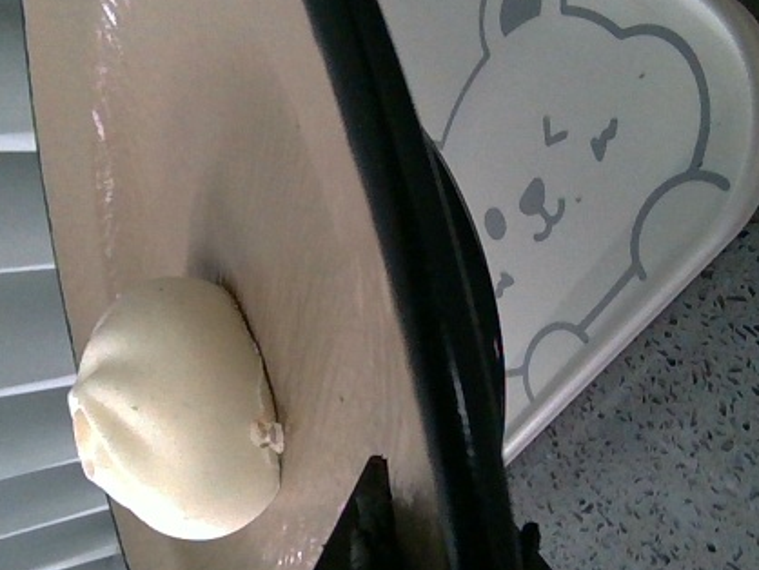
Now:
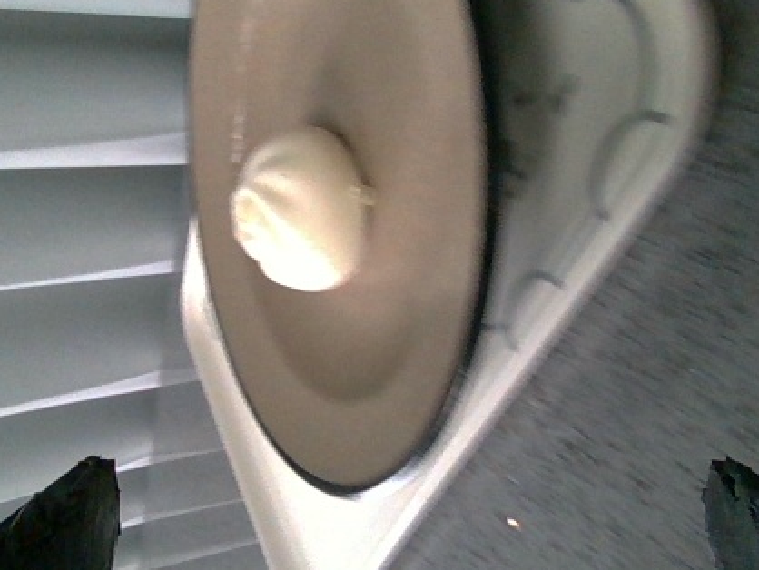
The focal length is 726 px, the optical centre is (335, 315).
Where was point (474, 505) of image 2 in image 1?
out of view
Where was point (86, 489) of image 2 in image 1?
on the gripper
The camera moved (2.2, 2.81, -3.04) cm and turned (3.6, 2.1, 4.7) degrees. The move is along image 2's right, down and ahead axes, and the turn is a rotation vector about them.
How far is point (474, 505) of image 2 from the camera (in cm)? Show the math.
Match in image 1: out of view, so can't triangulate
Depth by eye ≈ 24.3 cm
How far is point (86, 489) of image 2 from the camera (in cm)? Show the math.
Match in image 1: it moves with the camera, so can't triangulate
Depth by eye ≈ 8.8 cm
